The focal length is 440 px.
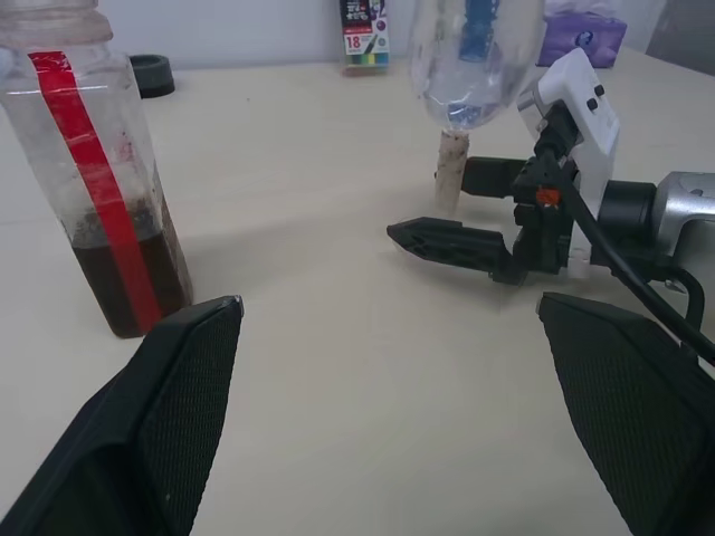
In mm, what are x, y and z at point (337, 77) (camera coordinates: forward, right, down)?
(632, -31, -278)

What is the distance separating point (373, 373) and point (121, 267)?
0.135 m

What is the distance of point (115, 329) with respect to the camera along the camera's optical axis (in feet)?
0.778

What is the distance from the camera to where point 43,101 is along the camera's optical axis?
6.44 inches

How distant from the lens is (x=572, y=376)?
9.0 cm

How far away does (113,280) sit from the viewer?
0.711 feet

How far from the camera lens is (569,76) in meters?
0.210

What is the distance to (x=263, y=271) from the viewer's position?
0.286 m

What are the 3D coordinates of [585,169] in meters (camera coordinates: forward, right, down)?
(0.222, 0.115, -0.052)

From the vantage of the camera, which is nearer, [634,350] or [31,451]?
[634,350]

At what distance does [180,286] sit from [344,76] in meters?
0.491

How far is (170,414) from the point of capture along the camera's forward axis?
0.064 metres

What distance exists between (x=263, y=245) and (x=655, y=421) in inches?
10.64

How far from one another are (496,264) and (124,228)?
0.191m

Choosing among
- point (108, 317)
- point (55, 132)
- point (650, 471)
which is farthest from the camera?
point (108, 317)

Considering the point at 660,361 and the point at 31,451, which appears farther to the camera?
the point at 31,451

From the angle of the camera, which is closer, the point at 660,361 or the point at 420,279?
the point at 660,361

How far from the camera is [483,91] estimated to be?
0.223 metres

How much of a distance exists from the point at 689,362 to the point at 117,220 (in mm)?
213

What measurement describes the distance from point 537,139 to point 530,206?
3.6 centimetres

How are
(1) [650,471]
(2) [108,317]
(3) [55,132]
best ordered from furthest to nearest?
(2) [108,317], (3) [55,132], (1) [650,471]

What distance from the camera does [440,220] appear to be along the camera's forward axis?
265 millimetres

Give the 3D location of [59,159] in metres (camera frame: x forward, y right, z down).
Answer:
(0.178, -0.122, -0.046)
